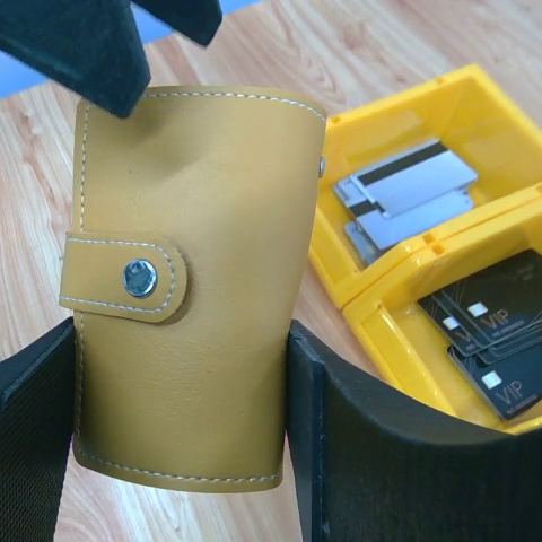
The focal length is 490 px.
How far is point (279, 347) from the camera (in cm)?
12.7
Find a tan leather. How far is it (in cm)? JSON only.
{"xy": [195, 172], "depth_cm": 12.3}
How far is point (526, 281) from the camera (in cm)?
35.4
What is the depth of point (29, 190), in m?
0.45
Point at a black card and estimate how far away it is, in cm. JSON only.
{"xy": [515, 381], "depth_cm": 32.5}
